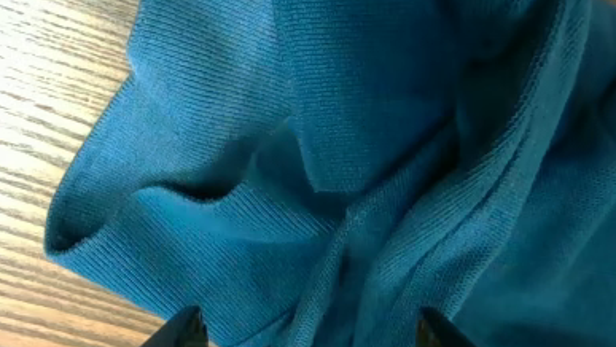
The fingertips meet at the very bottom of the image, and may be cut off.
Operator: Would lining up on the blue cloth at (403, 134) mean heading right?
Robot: yes
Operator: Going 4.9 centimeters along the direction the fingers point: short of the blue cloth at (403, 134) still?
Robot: yes
